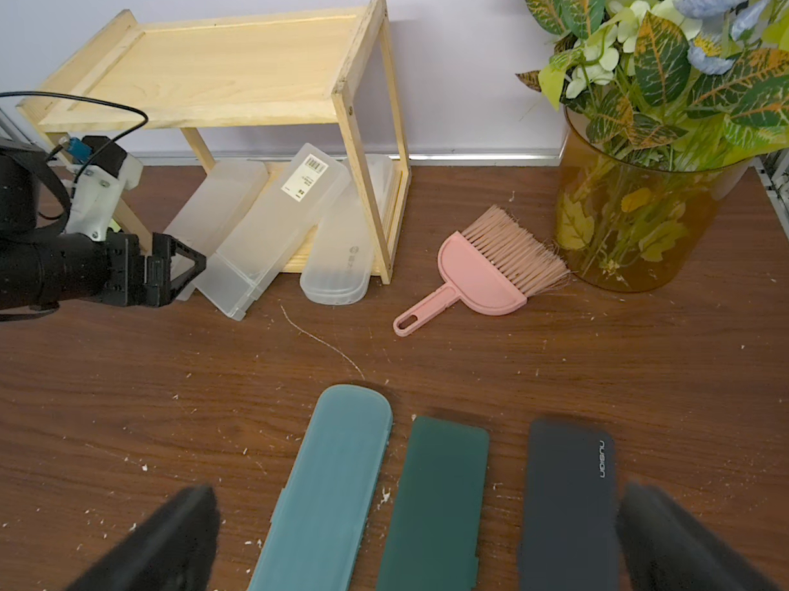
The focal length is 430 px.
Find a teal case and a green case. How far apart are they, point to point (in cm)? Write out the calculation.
Teal case: pixel (297, 590), depth: about 33.7 cm
Green case: pixel (430, 563), depth: about 33.2 cm
Difference in the image plane: about 10.5 cm
Depth difference = 33.7 - 33.2 = 0.5 cm
Total distance = sqrt(difference in the image plane^2 + depth difference^2) = sqrt(10.5^2 + 0.5^2) = 10.5 cm
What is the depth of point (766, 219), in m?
0.511
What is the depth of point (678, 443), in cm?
37.9
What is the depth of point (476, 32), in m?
0.518
